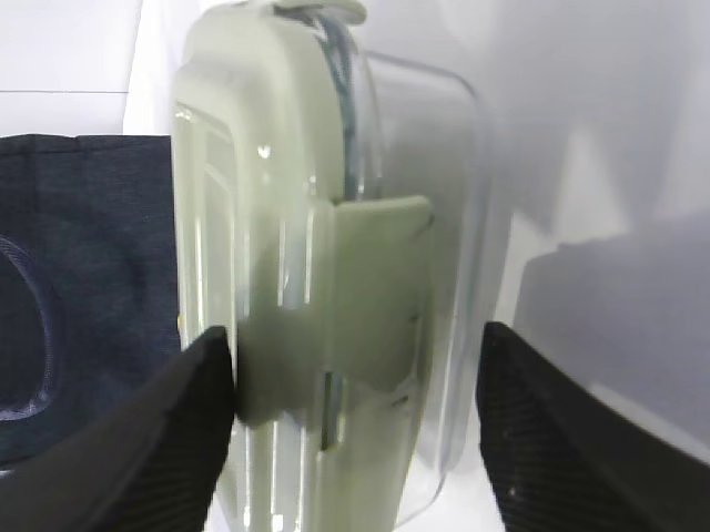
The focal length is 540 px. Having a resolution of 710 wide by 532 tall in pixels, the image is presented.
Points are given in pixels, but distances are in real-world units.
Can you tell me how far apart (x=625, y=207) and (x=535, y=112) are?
0.03 m

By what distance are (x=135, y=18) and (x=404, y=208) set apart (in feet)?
2.28

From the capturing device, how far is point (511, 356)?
0.10 metres

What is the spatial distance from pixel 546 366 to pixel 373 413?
0.03 meters

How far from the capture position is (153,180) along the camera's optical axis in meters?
0.42

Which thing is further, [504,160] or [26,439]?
[26,439]

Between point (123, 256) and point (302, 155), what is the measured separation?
35.7cm

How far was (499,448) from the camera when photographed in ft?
0.34

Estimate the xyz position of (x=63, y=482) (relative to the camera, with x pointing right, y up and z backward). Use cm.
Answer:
(-3.5, -2.8, -6.4)

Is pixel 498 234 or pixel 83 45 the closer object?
pixel 498 234

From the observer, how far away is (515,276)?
0.13 metres

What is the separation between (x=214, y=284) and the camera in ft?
0.47

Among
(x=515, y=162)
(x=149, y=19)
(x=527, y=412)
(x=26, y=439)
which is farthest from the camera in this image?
(x=149, y=19)

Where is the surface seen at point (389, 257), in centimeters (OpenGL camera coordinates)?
(0.6, -0.2, -9.6)

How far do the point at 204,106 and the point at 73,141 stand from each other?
33.8 centimetres

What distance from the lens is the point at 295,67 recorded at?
0.10 meters

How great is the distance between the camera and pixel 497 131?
0.13m

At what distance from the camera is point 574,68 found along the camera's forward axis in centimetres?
10.5

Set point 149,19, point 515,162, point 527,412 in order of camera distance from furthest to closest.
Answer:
point 149,19, point 515,162, point 527,412

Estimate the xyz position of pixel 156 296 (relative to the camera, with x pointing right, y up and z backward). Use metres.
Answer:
(-0.152, -0.038, -0.414)

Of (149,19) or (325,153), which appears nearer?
(325,153)

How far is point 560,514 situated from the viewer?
7.6 cm
